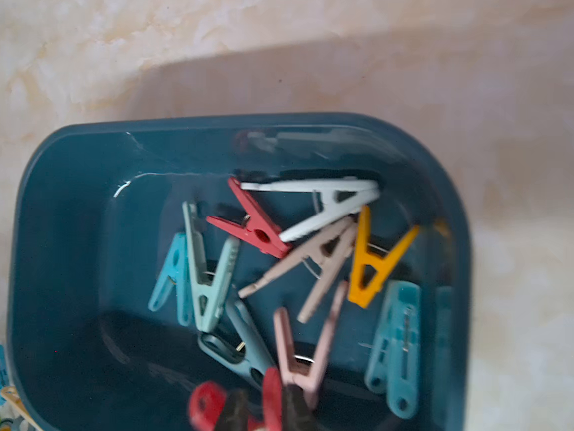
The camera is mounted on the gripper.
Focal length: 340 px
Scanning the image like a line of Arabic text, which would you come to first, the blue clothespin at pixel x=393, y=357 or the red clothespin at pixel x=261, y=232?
the blue clothespin
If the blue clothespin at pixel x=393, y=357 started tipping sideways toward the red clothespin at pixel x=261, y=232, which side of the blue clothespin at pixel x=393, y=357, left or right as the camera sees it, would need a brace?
left
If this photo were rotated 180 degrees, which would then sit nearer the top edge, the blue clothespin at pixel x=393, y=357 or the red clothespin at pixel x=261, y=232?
the blue clothespin
